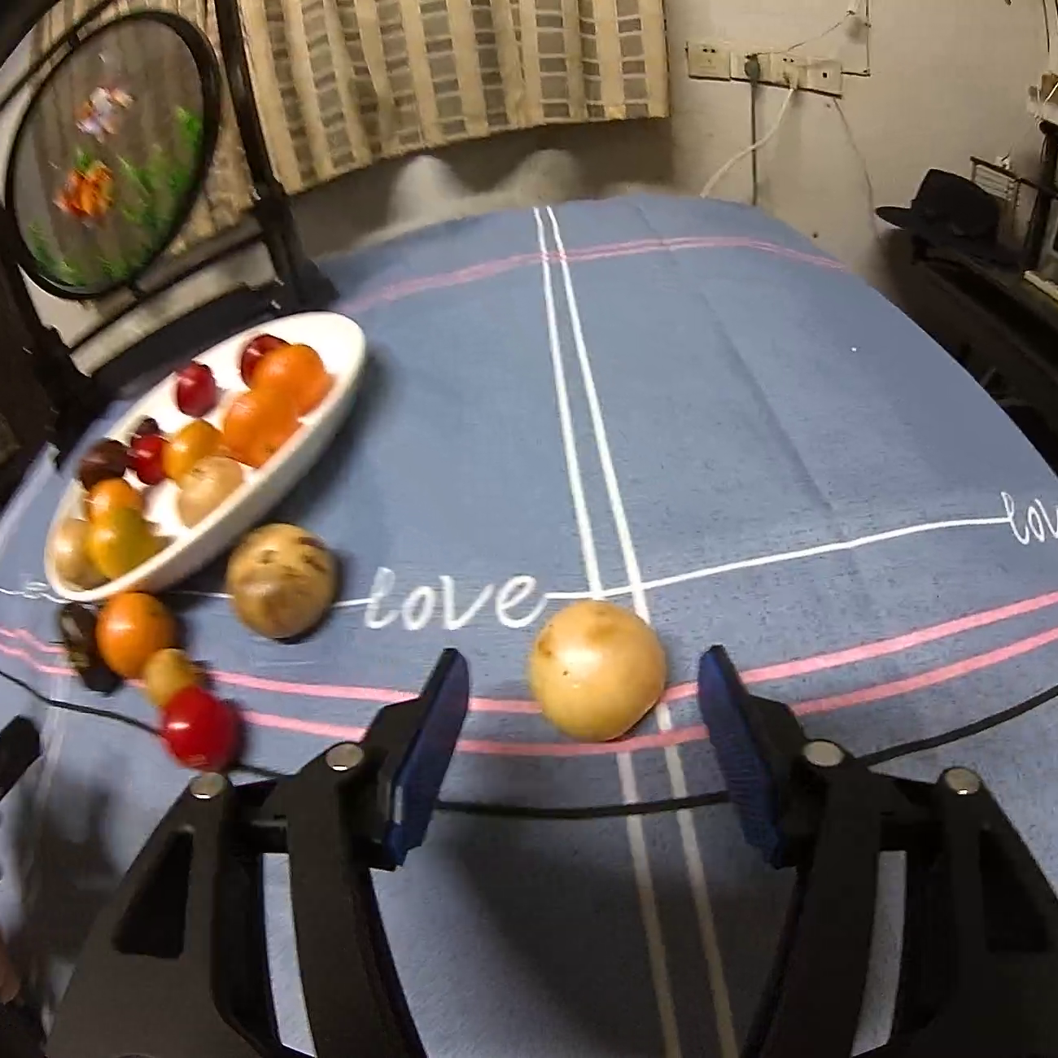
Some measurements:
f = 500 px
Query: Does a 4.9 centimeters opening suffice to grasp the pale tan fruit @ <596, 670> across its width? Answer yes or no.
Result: yes
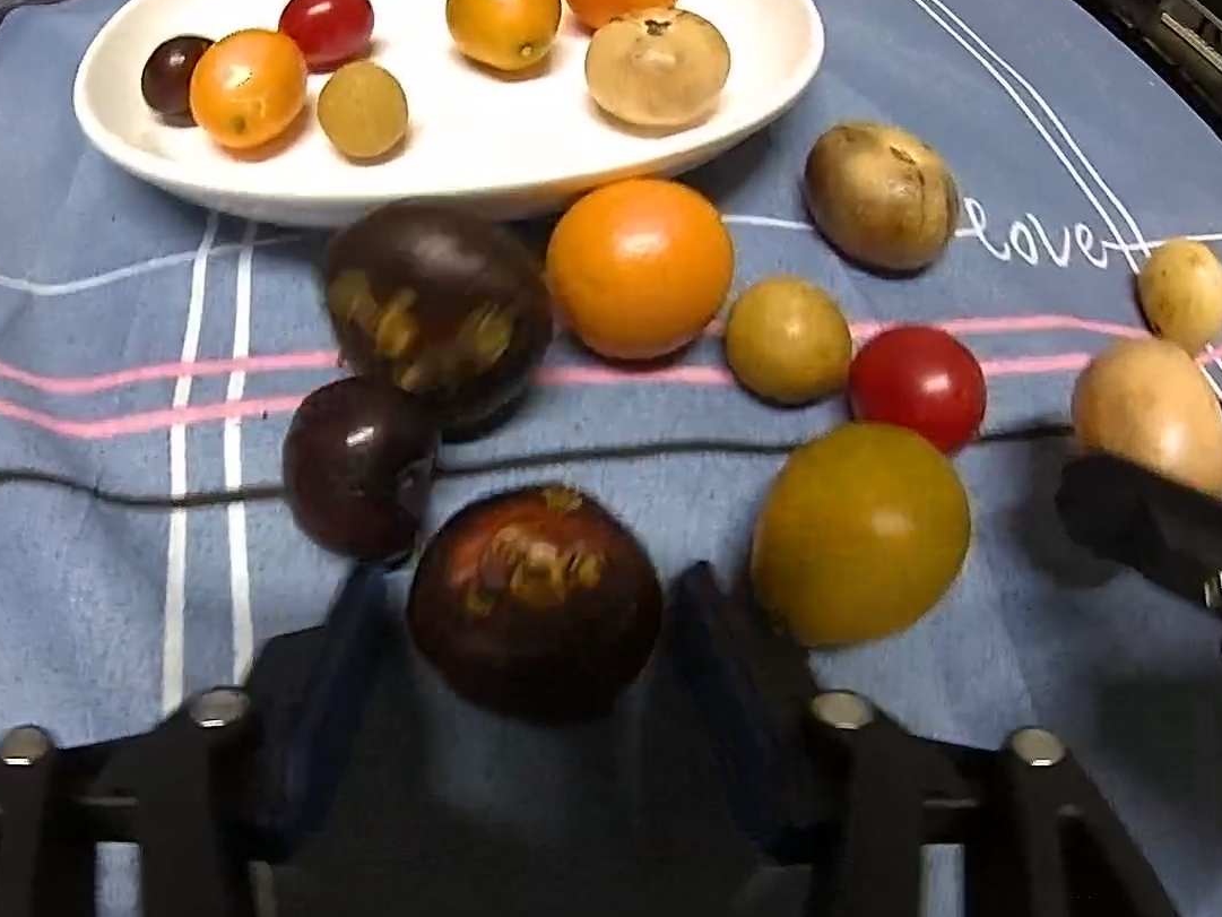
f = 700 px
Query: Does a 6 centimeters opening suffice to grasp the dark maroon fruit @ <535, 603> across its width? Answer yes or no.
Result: yes
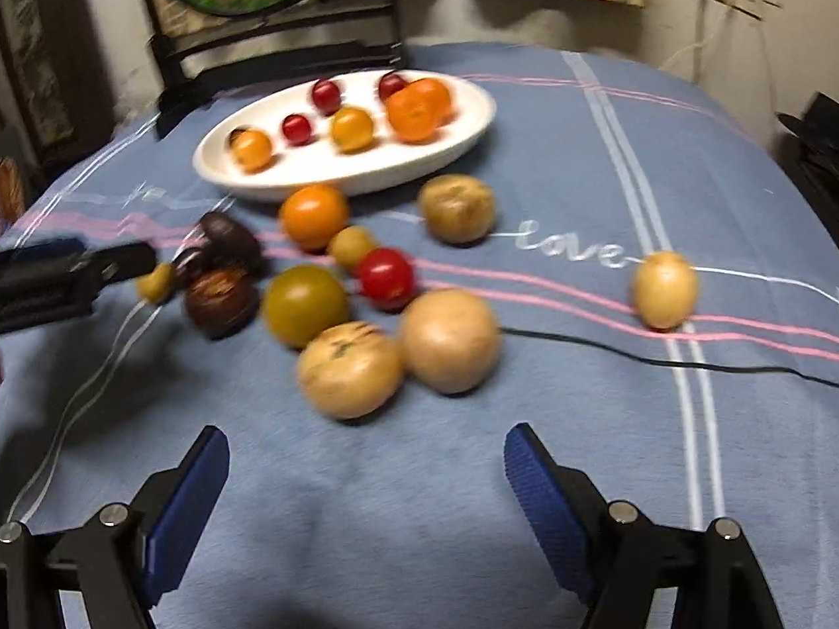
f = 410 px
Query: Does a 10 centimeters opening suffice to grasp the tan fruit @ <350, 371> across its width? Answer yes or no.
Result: yes
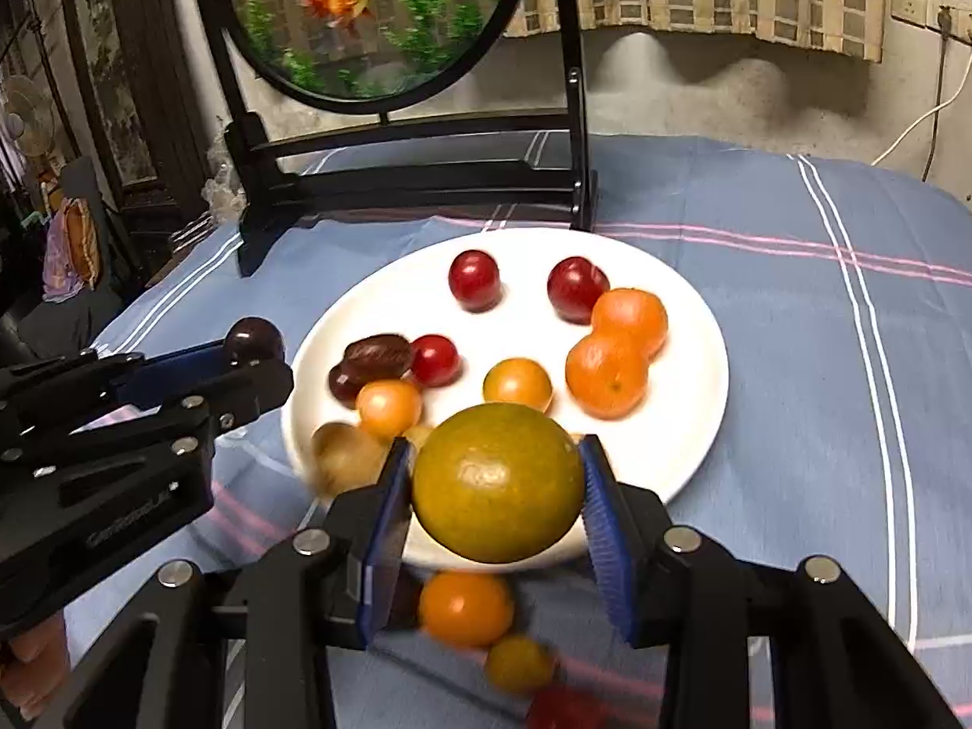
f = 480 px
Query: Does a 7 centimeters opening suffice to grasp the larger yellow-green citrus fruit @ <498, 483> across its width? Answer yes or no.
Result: yes
